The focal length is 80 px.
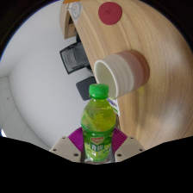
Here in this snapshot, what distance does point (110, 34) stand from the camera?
0.140 meters

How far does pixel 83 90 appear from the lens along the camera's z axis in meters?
1.279

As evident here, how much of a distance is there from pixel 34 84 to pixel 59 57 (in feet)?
2.437

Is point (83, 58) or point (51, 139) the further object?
point (51, 139)

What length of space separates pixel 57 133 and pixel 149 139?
2018 millimetres

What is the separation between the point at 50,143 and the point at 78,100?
1.677 m

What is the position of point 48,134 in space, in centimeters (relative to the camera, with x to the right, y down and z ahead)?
(-128.8, 103.3, 148.4)

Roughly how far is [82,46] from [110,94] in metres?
0.891

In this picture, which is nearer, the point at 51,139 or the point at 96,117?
the point at 96,117

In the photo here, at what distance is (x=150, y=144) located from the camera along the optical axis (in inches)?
6.78

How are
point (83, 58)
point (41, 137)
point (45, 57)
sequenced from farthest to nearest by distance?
point (41, 137) → point (45, 57) → point (83, 58)

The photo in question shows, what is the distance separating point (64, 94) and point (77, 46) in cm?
94.7

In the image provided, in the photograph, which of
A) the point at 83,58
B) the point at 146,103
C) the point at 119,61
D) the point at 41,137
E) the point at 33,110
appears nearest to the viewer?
the point at 119,61

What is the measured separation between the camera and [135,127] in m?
0.244

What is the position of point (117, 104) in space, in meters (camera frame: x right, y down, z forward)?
(0.088, 0.037, 0.313)

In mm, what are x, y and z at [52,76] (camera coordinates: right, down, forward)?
(-859, -380, 1221)

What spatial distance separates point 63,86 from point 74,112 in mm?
608

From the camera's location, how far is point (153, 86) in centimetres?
11.4

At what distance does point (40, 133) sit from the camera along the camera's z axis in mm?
1397

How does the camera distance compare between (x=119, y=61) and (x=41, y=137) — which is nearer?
(x=119, y=61)

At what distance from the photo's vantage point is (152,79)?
111 mm

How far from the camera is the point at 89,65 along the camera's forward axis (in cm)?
94.2

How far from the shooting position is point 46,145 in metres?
1.538
